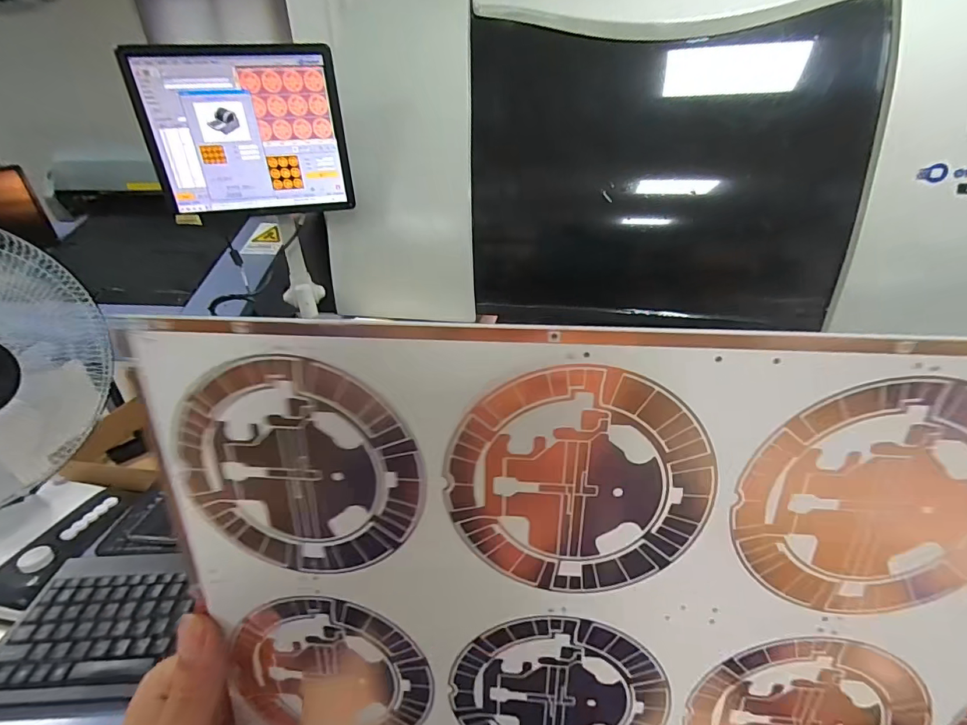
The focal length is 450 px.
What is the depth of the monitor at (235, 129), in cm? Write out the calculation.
Opposite edges: (116, 49), (353, 206)
Physical size: about 58.5 cm
Apparent size = sqrt((353 - 116)^2 + (206 - 49)^2) = 284 px
Distance = focal length * physical size / apparent size = 450 * 58.5 / 284 = 92.7 cm
